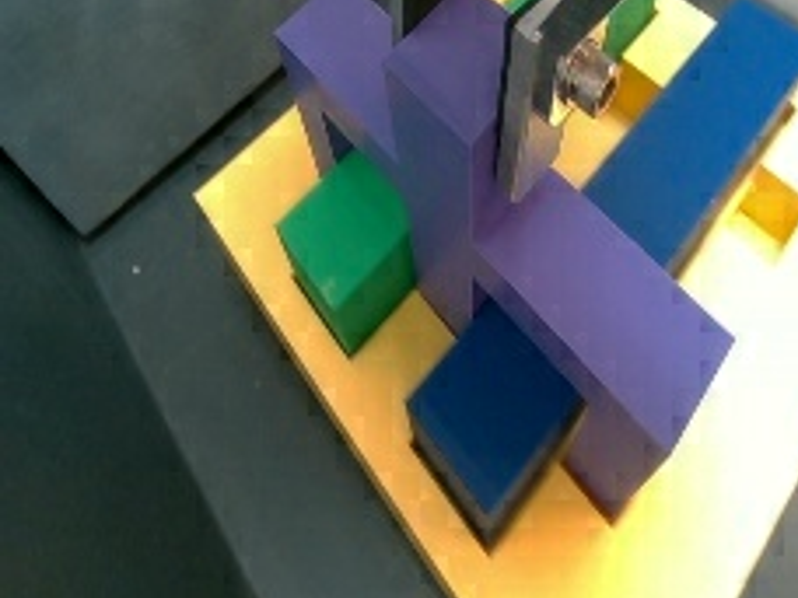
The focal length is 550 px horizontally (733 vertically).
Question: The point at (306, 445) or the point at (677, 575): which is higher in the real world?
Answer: The point at (677, 575)

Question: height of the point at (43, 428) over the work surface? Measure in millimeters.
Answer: 67 mm

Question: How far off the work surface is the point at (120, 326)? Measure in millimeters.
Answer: 0 mm

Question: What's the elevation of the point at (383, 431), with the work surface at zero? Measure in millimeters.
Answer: 53 mm

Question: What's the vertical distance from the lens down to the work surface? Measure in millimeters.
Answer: 244 mm

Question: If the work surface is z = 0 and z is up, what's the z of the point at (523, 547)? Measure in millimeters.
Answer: 53 mm

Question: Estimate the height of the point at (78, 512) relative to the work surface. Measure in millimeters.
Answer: 65 mm

